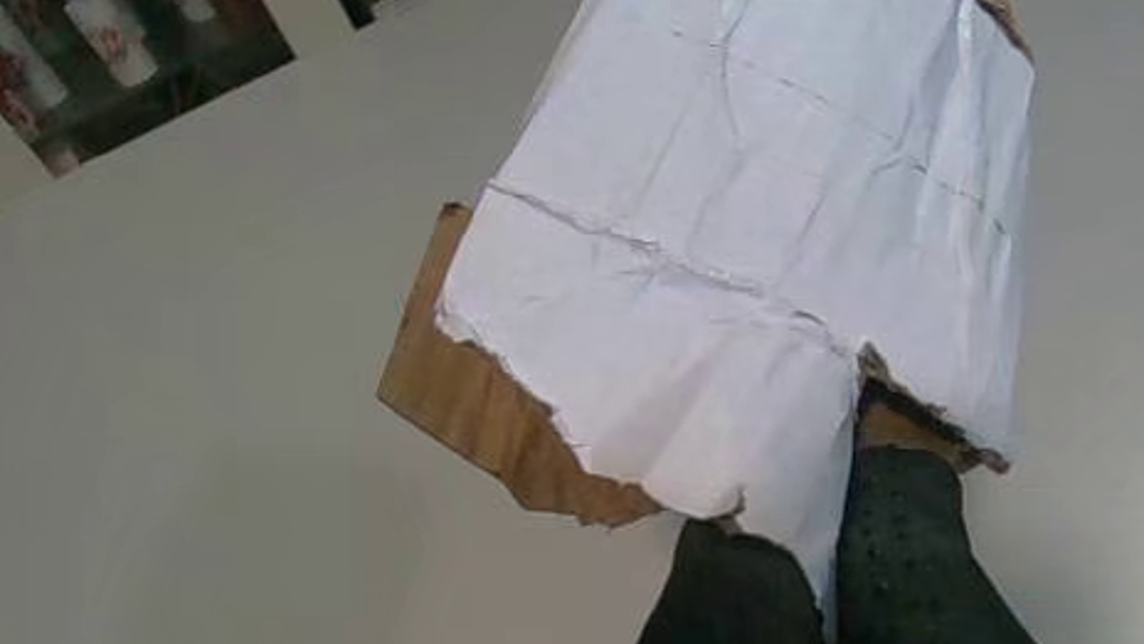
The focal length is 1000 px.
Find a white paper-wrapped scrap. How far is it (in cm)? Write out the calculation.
Pixel: (763, 178)
Edge pixels: (545, 82), (1016, 331)
Size in pixels = sqrt((1016 - 545)**2 + (331 - 82)**2) = 533 px
Real size ~ 5.8 cm
Distance from the camera = focal length * real size / size in pixels = 1000 * 5.8 / 533 = 10.9 cm
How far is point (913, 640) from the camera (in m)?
0.069
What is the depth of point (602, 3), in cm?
11.0
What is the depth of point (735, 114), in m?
0.105
